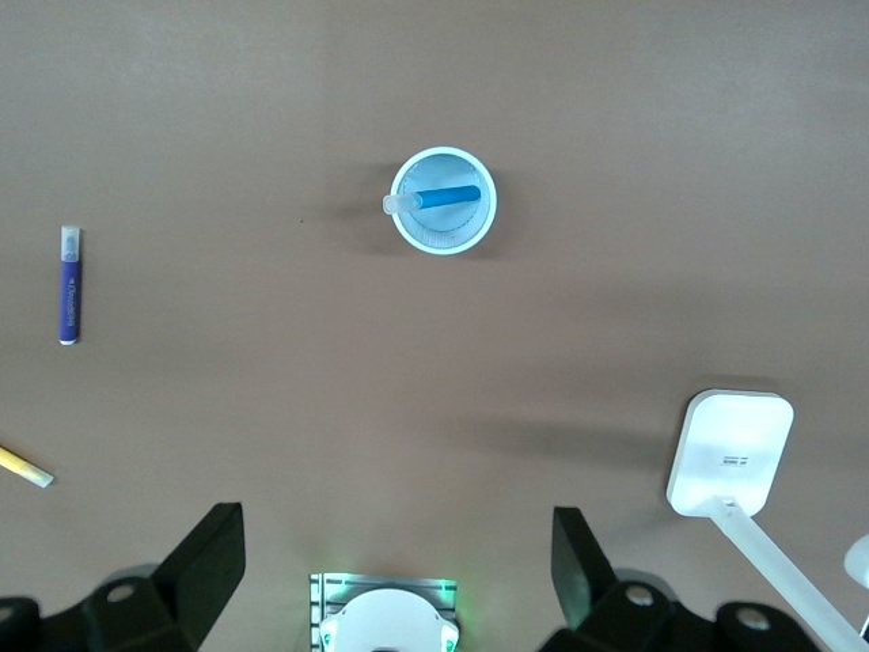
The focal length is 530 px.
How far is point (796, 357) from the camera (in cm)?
59.7
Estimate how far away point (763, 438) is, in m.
0.61
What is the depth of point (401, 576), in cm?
69.7
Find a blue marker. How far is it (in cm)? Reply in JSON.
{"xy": [71, 265], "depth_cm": 54.8}
